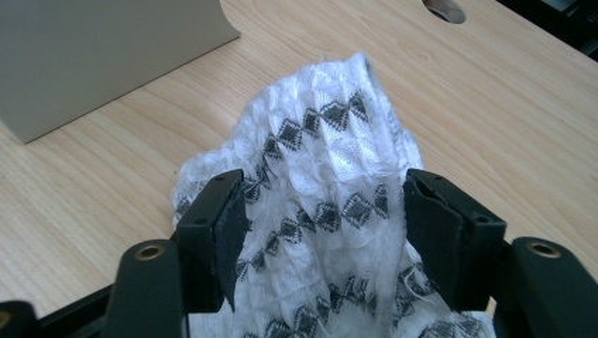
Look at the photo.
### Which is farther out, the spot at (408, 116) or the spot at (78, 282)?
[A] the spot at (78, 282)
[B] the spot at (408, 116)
B

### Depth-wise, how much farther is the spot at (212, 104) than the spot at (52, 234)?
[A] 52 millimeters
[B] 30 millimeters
A

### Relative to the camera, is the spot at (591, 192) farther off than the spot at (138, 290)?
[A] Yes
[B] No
A

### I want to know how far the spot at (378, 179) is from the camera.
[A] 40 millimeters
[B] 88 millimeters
B

